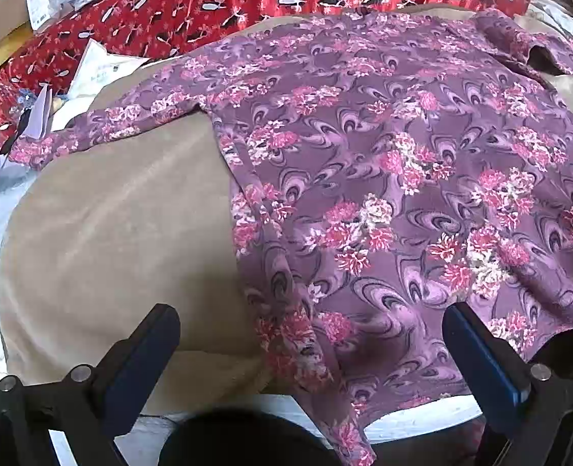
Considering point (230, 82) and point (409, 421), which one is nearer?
point (409, 421)

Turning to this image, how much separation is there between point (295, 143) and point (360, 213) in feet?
0.311

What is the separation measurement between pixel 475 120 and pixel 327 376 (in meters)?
0.243

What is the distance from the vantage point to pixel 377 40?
1.183ft

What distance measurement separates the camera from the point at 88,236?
26.2 centimetres

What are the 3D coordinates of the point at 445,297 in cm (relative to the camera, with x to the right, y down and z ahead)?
(10.2, 4.4, 18.4)

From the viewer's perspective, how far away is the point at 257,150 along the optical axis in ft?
0.885

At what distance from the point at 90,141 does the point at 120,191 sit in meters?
0.126

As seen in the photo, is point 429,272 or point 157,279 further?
point 157,279

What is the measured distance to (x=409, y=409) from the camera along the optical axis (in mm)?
187

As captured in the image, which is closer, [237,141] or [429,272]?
[429,272]

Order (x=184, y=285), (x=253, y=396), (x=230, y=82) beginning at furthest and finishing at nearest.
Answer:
(x=230, y=82)
(x=184, y=285)
(x=253, y=396)

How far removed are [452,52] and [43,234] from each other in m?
0.555

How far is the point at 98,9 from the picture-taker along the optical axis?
479mm

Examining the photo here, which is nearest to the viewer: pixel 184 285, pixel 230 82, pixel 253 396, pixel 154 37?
pixel 253 396

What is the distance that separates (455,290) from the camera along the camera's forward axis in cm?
18.3

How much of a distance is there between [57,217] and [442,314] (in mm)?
376

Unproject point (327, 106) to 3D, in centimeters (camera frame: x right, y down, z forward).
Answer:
(3.8, -12.1, 28.2)

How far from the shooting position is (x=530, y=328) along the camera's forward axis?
170 millimetres

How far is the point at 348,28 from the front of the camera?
0.385 m

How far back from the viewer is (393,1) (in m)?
0.483

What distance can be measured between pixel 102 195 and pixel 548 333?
1.396ft

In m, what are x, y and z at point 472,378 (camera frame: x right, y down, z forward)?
(0.055, 0.045, 0.075)
